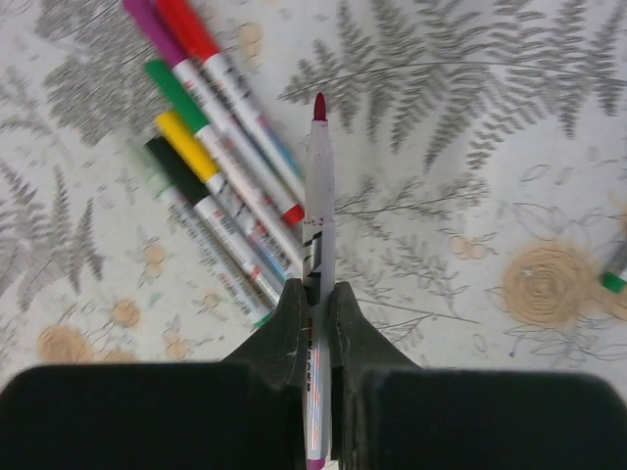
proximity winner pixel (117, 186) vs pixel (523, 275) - pixel (523, 275)
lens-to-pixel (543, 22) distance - 19 cm
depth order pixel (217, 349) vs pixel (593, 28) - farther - pixel (217, 349)
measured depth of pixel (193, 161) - 22 cm
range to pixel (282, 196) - 22 cm
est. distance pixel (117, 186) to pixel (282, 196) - 10 cm
